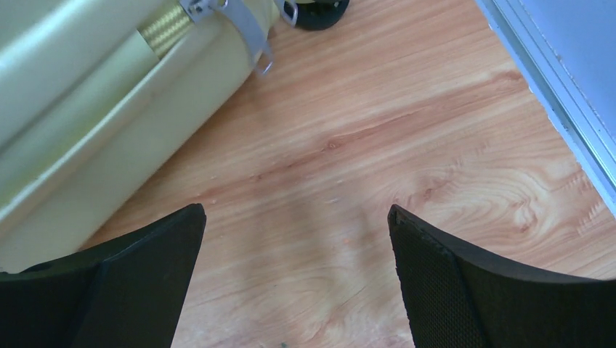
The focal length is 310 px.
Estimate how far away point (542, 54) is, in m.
0.249
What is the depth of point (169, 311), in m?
0.115
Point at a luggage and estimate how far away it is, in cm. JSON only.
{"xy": [123, 69], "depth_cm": 10.5}
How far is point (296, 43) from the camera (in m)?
0.236
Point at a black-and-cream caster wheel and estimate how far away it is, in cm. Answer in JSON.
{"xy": [324, 14], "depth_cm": 23.1}
